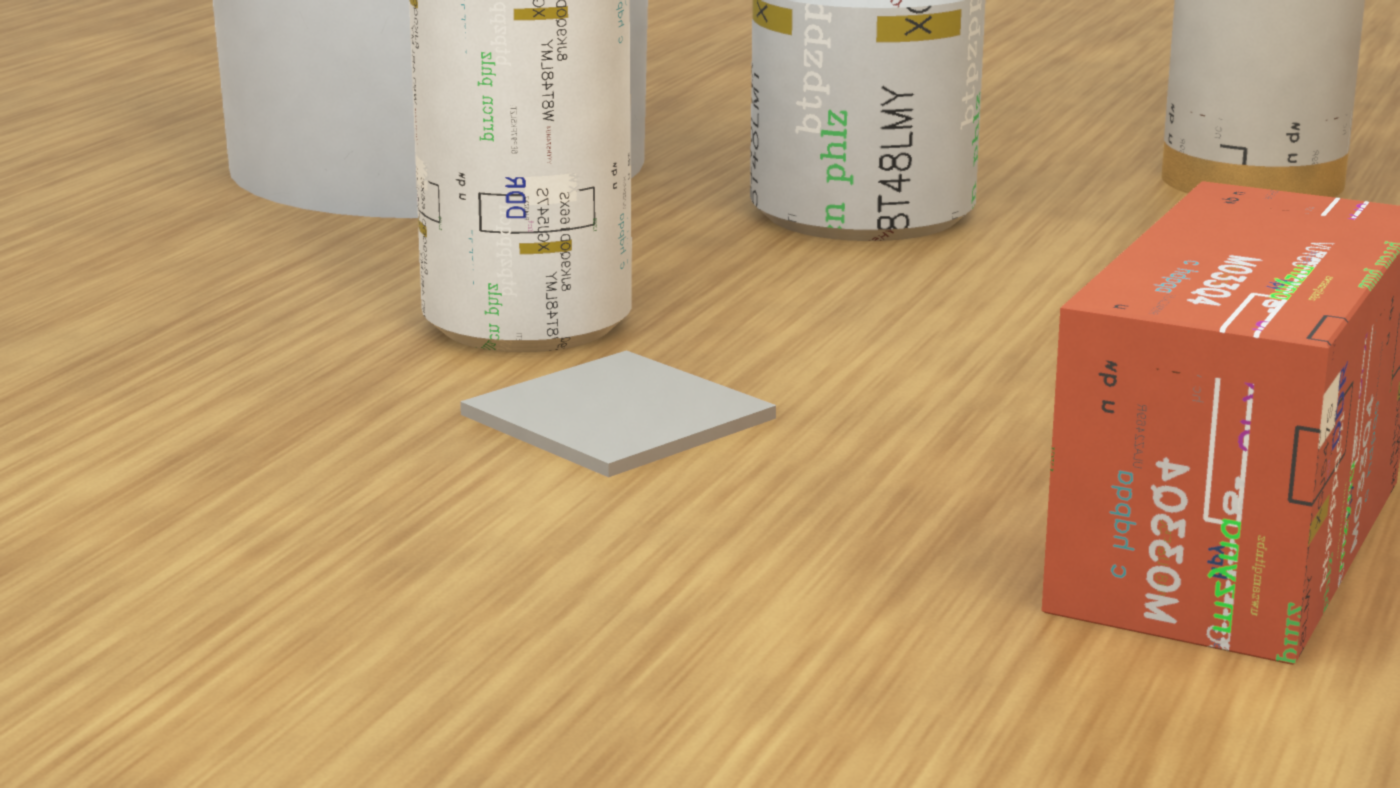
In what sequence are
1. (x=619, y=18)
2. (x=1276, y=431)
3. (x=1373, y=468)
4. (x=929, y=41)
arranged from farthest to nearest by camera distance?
(x=929, y=41) → (x=619, y=18) → (x=1373, y=468) → (x=1276, y=431)

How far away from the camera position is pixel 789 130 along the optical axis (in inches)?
32.01

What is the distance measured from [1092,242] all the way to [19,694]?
17.59 inches

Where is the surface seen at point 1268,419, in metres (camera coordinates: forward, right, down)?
(0.499, 0.123, 0.006)

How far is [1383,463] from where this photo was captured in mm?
586

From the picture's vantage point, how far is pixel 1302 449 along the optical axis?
49.8 cm

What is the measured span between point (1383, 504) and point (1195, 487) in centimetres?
10.9

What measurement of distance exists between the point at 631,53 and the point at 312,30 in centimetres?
12.4

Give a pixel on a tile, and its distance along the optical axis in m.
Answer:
[618,412], 0.650 m

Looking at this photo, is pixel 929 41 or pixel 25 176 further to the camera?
pixel 25 176

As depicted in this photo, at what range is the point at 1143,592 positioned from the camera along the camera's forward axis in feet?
1.73

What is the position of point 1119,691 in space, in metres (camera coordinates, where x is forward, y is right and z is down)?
(0.504, 0.092, 0.065)

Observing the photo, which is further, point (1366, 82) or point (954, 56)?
point (1366, 82)

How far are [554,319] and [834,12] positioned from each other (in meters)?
0.17

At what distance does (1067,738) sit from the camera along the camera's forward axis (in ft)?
1.59

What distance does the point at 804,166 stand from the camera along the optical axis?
2.668ft

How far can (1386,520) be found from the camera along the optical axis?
1.940 ft

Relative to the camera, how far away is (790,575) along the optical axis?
559 mm
